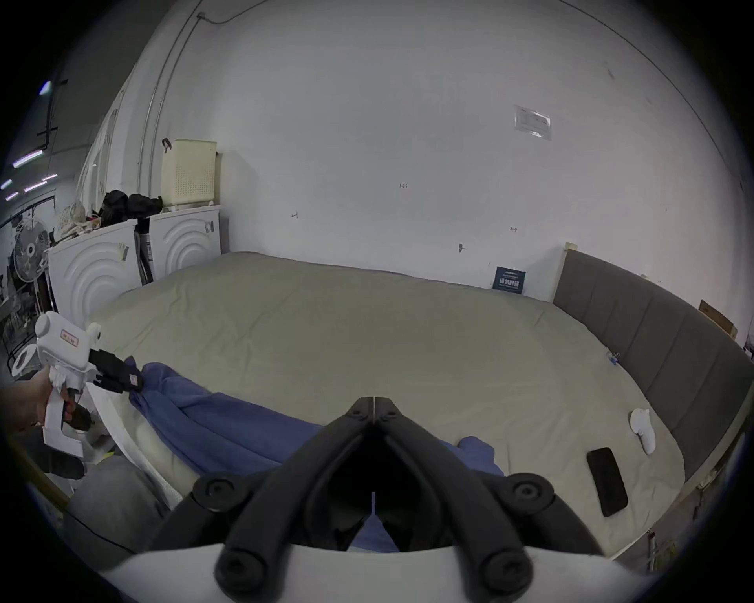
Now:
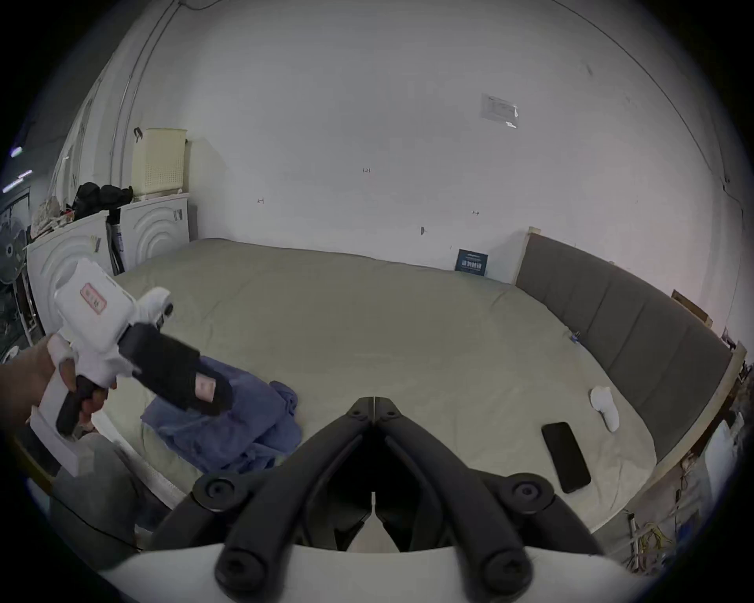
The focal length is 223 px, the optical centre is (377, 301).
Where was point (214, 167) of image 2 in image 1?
[246, 180]
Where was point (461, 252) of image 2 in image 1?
[498, 270]
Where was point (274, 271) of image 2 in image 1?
[312, 287]
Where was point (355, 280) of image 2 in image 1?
[396, 300]
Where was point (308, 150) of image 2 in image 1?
[342, 164]
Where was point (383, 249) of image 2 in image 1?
[420, 266]
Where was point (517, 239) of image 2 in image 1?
[554, 255]
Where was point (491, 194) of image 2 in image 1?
[527, 209]
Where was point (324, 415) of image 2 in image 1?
hidden
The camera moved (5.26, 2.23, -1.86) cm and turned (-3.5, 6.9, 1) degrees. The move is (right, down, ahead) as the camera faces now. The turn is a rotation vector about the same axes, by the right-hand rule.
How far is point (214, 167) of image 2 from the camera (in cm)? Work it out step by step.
In image 1: (246, 180)
Lens distortion: too large to triangulate
Estimated depth: about 108.8 cm
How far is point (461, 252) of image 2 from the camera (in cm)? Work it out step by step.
In image 1: (498, 270)
Lens distortion: too large to triangulate
Estimated depth: about 118.0 cm
